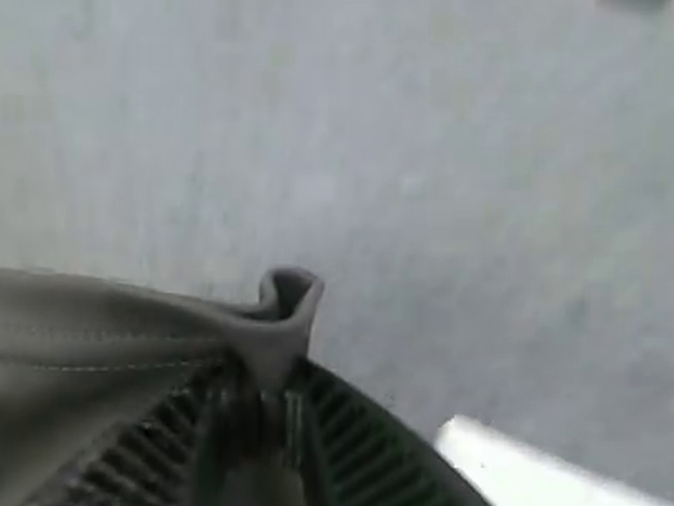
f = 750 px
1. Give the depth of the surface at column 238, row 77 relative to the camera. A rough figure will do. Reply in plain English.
31 centimeters.
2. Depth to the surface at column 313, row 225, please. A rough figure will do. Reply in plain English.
30 centimeters or so.
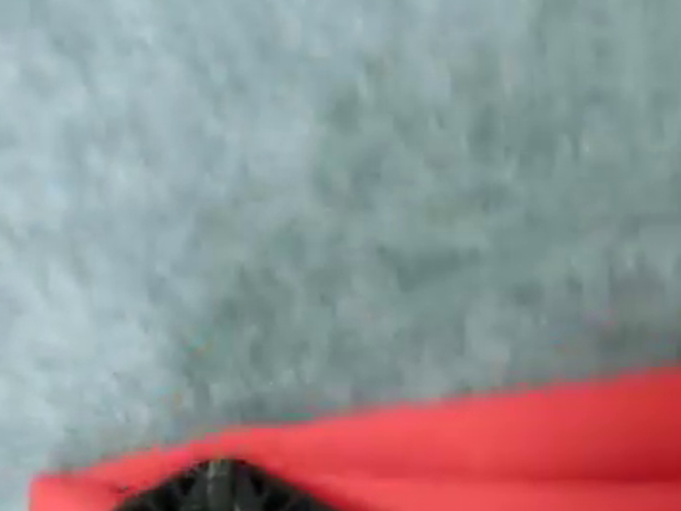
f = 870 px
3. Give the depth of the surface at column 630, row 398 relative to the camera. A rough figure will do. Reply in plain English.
11 centimeters.
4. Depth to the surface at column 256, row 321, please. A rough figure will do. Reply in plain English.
11 centimeters or so.
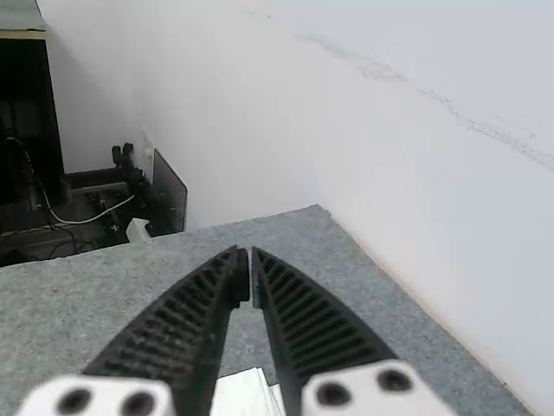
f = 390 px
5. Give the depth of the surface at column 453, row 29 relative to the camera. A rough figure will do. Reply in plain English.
39 centimeters.
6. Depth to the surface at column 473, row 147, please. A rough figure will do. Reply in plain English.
40 centimeters or so.
